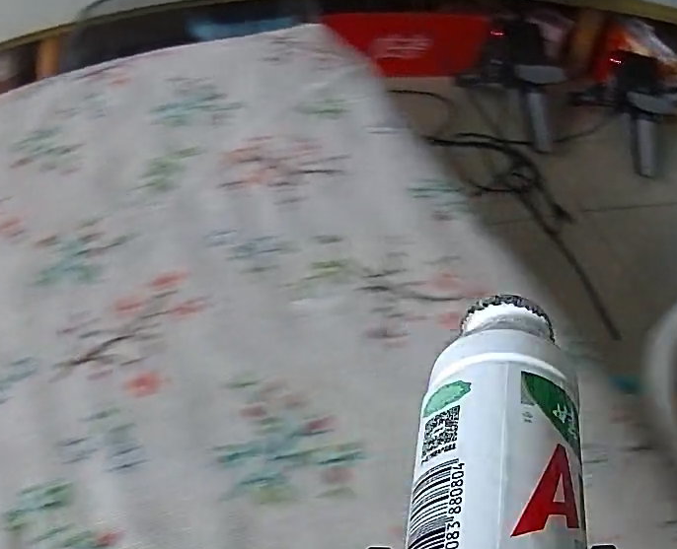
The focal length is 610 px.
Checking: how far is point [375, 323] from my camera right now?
About 23.3 cm.
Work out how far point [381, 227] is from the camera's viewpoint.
About 26.7 cm.
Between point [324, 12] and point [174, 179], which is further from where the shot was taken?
Point [324, 12].
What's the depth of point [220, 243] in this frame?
About 25.4 cm.
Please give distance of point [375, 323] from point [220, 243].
About 7.6 cm.
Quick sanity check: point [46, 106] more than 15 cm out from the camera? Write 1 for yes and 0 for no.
1
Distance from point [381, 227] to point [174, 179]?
About 10.1 cm.
